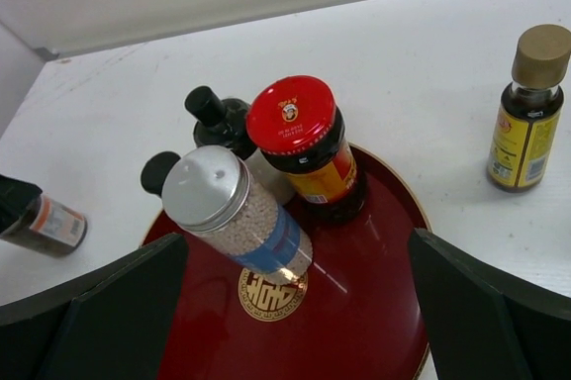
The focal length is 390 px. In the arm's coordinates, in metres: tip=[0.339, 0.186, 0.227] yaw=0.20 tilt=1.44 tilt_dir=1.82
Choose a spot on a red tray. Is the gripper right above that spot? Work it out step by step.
Red tray: pixel (329, 348)
Where the gripper would land: (388, 339)
Error right in the picture ≈ -0.050 m
Error up in the picture ≈ -0.003 m
Picture right, in the arm's axes = (cos(yaw), sin(yaw)) = (cos(0.20), sin(0.20)) = (0.980, 0.199)
Picture up, in the arm's axes = (-sin(yaw), cos(yaw)) = (-0.199, 0.980)
Move = error right × picture right + error up × picture up = -0.050 × (0.980, 0.199) + (-0.003) × (-0.199, 0.980) = (-0.048, -0.013) m
Goal = tip + move = (0.339, 0.186) + (-0.048, -0.013) = (0.291, 0.173) m
Distance to move = √((-0.048)² + (-0.013)²) = 0.050 m
Lined up (within 0.02 m)? 0.050 ≥ 0.02, so no
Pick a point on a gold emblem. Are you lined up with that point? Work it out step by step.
Gold emblem: pixel (269, 302)
Where the gripper would land: (388, 339)
Error right in the picture ≈ -0.104 m
Error up in the picture ≈ 0.039 m
Picture right, in the arm's axes = (cos(yaw), sin(yaw)) = (cos(0.20), sin(0.20)) = (0.980, 0.199)
Picture up, in the arm's axes = (-sin(yaw), cos(yaw)) = (-0.199, 0.980)
Move = error right × picture right + error up × picture up = -0.104 × (0.980, 0.199) + 0.039 × (-0.199, 0.980) = (-0.110, 0.018) m
Goal = tip + move = (0.339, 0.186) + (-0.110, 0.018) = (0.229, 0.204) m
Distance to move = √((-0.110)² + 0.018²) = 0.111 m
Lined up (within 0.02 m)? 0.111 ≥ 0.02, so no
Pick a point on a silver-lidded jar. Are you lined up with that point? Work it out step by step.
Silver-lidded jar: pixel (212, 195)
Where the gripper would land: (388, 339)
Error right in the picture ≈ -0.074 m
Error up in the picture ≈ 0.062 m
Picture right, in the arm's axes = (cos(yaw), sin(yaw)) = (cos(0.20), sin(0.20)) = (0.980, 0.199)
Picture up, in the arm's axes = (-sin(yaw), cos(yaw)) = (-0.199, 0.980)
Move = error right × picture right + error up × picture up = -0.074 × (0.980, 0.199) + 0.062 × (-0.199, 0.980) = (-0.085, 0.046) m
Goal = tip + move = (0.339, 0.186) + (-0.085, 0.046) = (0.254, 0.232) m
Distance to move = √((-0.085)² + 0.046²) = 0.097 m
Lined up (within 0.02 m)? 0.097 ≥ 0.02, so no
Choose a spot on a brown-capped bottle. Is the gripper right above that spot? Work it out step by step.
Brown-capped bottle: pixel (528, 116)
Where the gripper would land: (388, 339)
Error right in the picture ≈ 0.122 m
Error up in the picture ≈ 0.110 m
Picture right, in the arm's axes = (cos(yaw), sin(yaw)) = (cos(0.20), sin(0.20)) = (0.980, 0.199)
Picture up, in the arm's axes = (-sin(yaw), cos(yaw)) = (-0.199, 0.980)
Move = error right × picture right + error up × picture up = 0.122 × (0.980, 0.199) + 0.110 × (-0.199, 0.980) = (0.098, 0.132) m
Goal = tip + move = (0.339, 0.186) + (0.098, 0.132) = (0.437, 0.318) m
Distance to move = √(0.098² + 0.132²) = 0.164 m
Lined up (within 0.02 m)? 0.164 ≥ 0.02, so no
